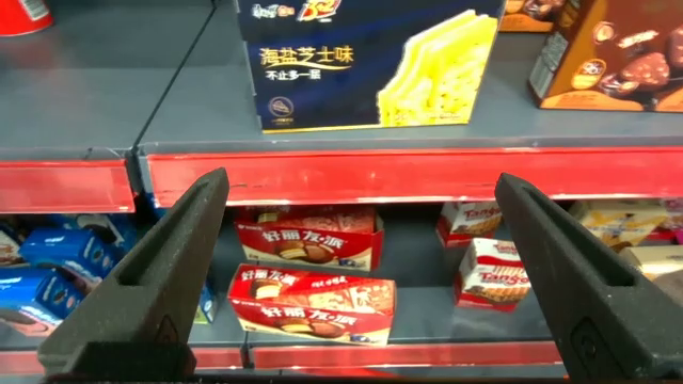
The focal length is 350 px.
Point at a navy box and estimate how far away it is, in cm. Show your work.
Position in the image: (374, 59)
Endpoints: (249, 66), (486, 66)
Apparent span = 486 - 249 = 237 px
Real span ~ 16.1 cm
Distance = focal length * real span / apparent span = 350 * 16.1 / 237 = 23.8 cm
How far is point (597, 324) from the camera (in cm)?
7.4
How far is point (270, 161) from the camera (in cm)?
26.2
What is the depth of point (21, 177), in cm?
26.1
